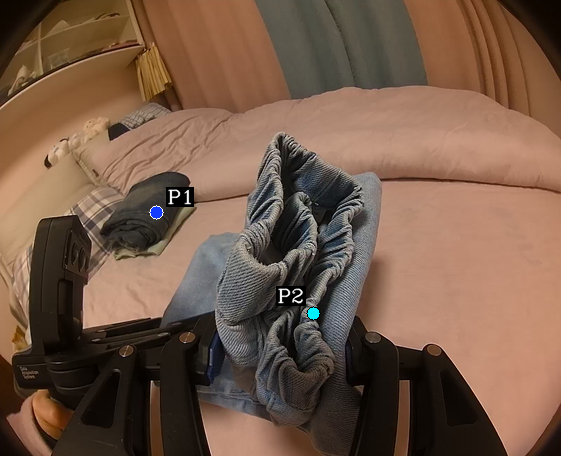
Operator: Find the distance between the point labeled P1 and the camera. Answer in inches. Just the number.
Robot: 15.1
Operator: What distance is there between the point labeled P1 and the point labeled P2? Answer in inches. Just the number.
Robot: 16.0
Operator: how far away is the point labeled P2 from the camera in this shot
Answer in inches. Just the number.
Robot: 3.4
